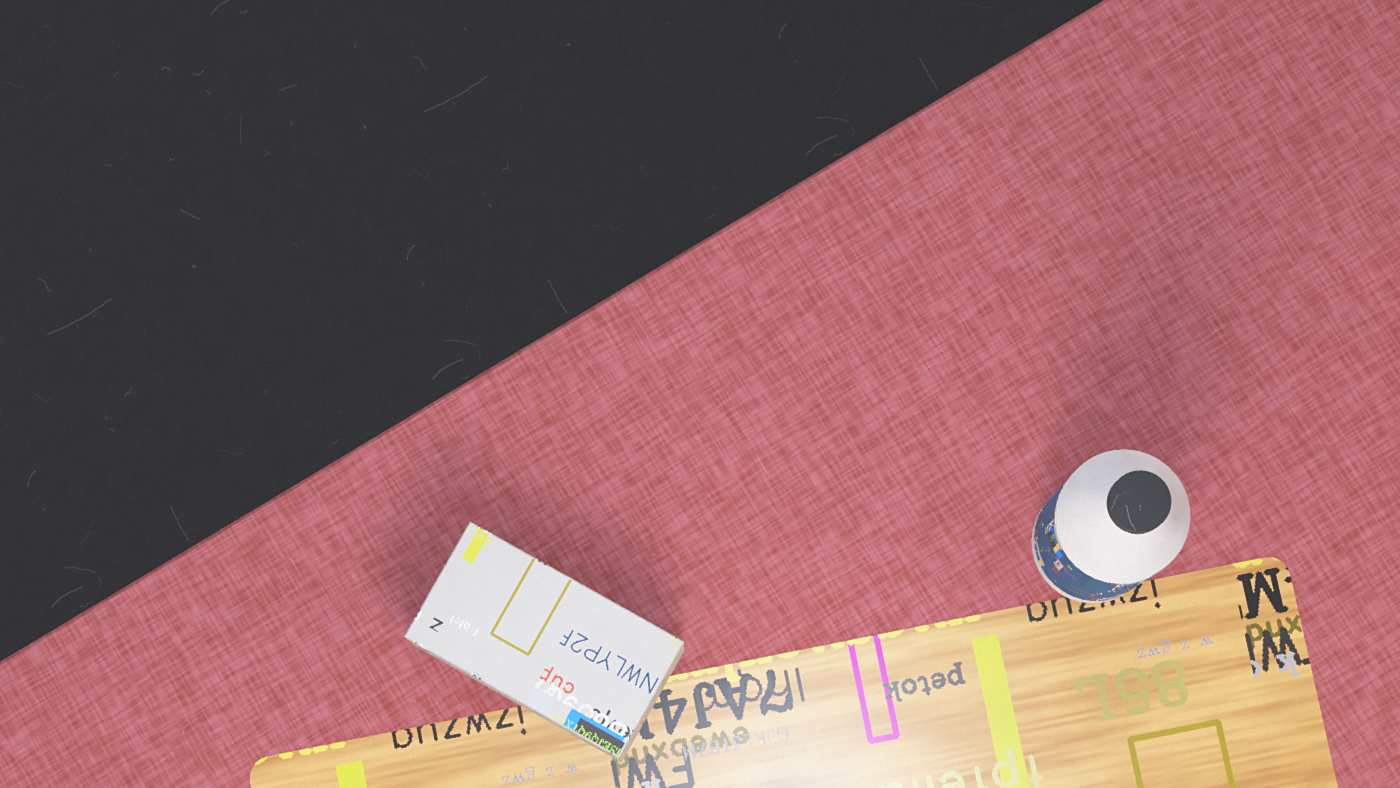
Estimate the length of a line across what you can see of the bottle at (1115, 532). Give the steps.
Physical size ≈ 6.4 cm
Edge pixels: (1065, 481), (1155, 572)
Size in the image = √((1155 − 1065)² + (572 − 481)²) = 128 px
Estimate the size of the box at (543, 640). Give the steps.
Physical size ≈ 13.0 cm
Edge pixels: (437, 580), (654, 703)
Size in the image = √((654 − 437)² + (703 − 580)²) = 249 px
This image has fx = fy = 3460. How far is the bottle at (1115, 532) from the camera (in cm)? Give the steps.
Depth = focal length × physical size / size in the image = 3460 × 6.4 / 128 = 173.0 cm
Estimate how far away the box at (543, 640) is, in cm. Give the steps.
Depth = focal length × physical size / size in the image = 3460 × 13.0 / 249 = 180.6 cm
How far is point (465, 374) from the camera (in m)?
2.851
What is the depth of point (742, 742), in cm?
186.4
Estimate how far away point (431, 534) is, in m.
1.880
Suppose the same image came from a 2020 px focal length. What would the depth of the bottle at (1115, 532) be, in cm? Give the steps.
Depth = focal length × physical size / size in the image = 2020 × 6.4 / 128 = 101.0 cm
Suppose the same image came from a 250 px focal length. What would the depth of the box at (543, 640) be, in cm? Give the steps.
Depth = focal length × physical size / size in the image = 250 × 13.0 / 249 = 13.1 cm
